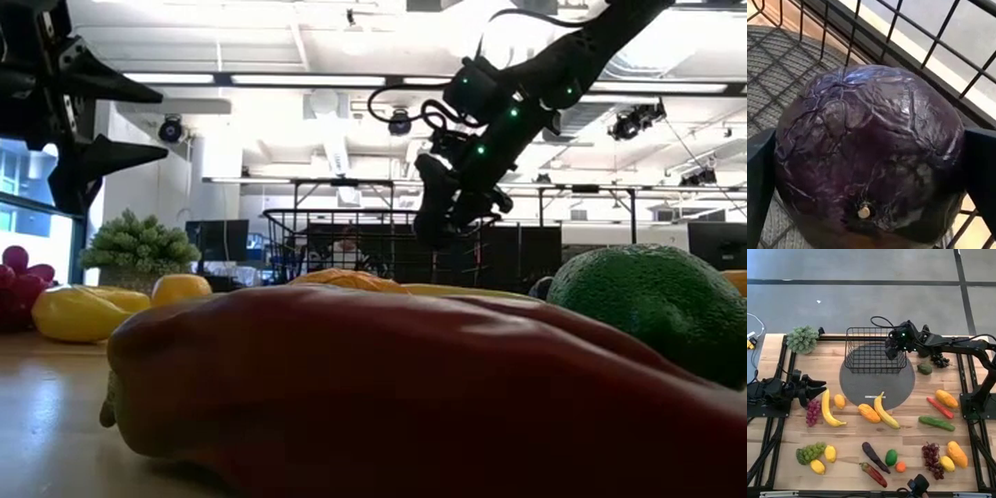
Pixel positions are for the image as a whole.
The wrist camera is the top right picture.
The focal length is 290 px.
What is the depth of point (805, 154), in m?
0.083
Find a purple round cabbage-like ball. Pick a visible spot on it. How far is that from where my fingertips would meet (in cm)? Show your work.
Where the fingertips would meet: at (866, 138), depth ≈ 10.9 cm
Purple round cabbage-like ball: at (870, 152), depth ≈ 7.9 cm
Forward = object depth - fingertip depth = 7.9 - 10.9 = -3.0 cm
Right of the fingertips ≈ -0.2 cm
Down from the fingertips ≈ -0.1 cm
Straight-line distance = sqrt(forward^2 + right^2 + down^2) = sqrt((-3.0)^2 + (-0.2)^2 + (-0.1)^2) = 3.0 cm
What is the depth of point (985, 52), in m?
1.233
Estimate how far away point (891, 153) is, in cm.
7.8
